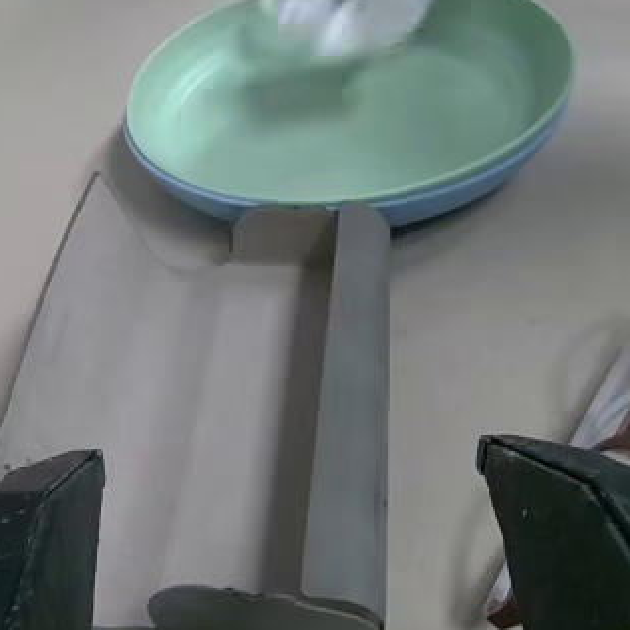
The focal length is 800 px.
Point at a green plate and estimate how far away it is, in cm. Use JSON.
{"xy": [238, 115], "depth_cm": 35.1}
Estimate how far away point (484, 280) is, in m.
0.260
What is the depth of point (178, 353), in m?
0.254
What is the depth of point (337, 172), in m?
0.314
